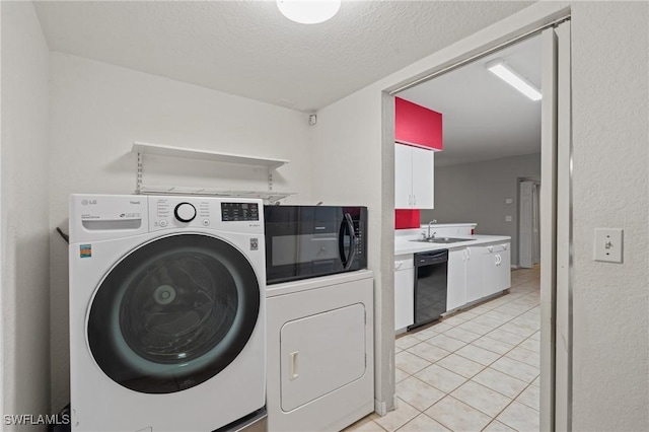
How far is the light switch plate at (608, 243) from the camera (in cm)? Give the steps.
Endpoints: (608, 228), (608, 262)
Actual size ≈ 11.9 cm
Apparent size = 262 − 228 = 34 px
Focal length ≈ 300 px
Distance = focal length × actual size ÷ apparent size = 300 × 11.9 ÷ 34 = 105.0 cm
